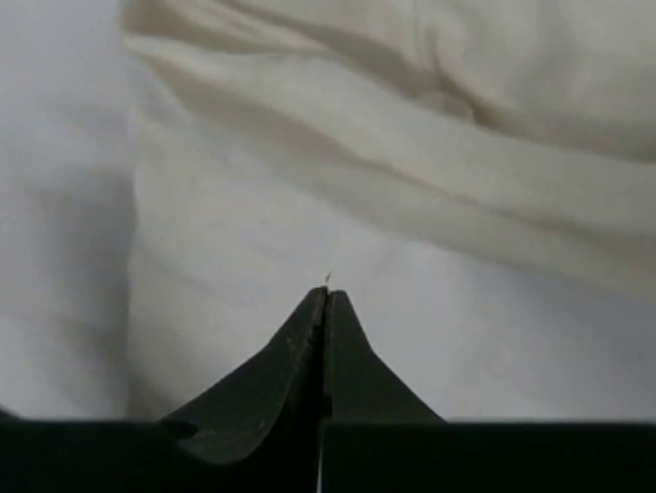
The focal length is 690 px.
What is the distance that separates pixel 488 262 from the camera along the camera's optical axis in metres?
0.206

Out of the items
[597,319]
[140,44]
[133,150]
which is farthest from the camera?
[133,150]

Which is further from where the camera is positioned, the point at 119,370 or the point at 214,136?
the point at 119,370

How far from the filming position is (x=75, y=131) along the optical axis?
0.274 metres

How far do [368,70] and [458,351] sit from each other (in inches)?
3.70

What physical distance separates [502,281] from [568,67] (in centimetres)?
6.6

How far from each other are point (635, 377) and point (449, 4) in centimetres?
12.0

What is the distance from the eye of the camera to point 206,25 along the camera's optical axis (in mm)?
217

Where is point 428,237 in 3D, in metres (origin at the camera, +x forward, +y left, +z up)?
(0.207, -0.031, 0.003)

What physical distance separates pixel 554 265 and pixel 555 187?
0.081ft

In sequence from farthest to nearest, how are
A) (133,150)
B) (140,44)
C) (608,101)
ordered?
(133,150) → (140,44) → (608,101)

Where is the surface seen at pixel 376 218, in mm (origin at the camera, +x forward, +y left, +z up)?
(214, -15, 9)

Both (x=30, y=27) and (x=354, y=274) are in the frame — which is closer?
(x=354, y=274)

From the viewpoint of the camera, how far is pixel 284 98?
208 mm

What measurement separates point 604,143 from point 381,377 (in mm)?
114

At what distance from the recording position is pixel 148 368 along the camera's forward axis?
0.303 m

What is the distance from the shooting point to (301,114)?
208mm

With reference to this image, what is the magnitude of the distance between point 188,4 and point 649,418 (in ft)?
0.624

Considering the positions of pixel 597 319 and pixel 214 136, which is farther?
pixel 214 136

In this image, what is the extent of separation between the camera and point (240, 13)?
0.212 m

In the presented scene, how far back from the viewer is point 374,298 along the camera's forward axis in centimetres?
23.1

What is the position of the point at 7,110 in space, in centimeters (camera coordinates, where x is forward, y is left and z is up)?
(29.0, 13.5, 5.8)

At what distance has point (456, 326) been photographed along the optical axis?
0.721ft
